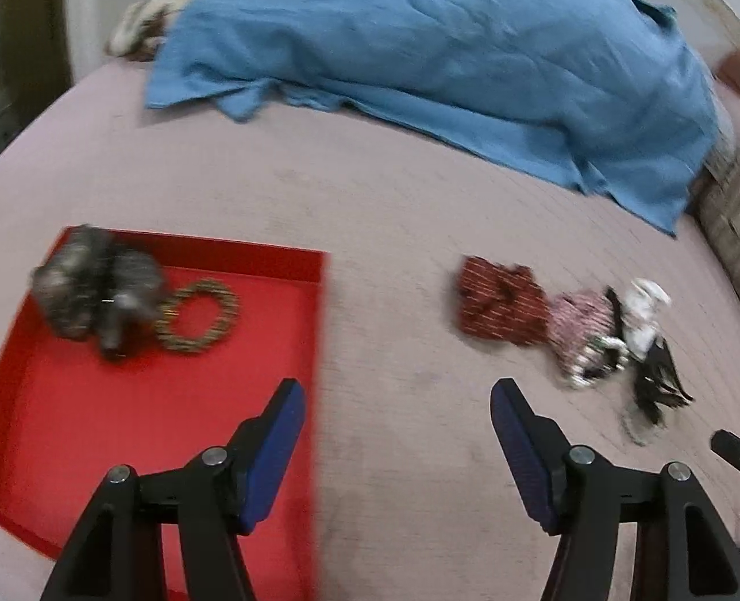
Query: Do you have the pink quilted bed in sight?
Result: Yep
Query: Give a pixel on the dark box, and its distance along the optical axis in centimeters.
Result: The camera can't see the dark box from here.
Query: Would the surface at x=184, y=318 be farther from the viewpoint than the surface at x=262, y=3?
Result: Nope
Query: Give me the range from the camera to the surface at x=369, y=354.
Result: The surface at x=369, y=354 sits about 24.3 cm away.
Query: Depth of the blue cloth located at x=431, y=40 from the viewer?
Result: 37.9 cm from the camera.
